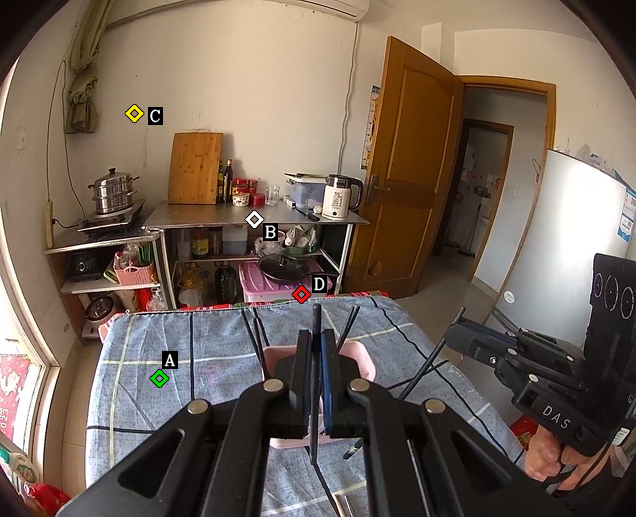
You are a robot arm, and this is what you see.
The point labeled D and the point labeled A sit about one hundred seven centimetres from each other.
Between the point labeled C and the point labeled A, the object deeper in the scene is the point labeled C.
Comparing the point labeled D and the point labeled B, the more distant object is the point labeled D.
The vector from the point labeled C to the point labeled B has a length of one hundred six centimetres.
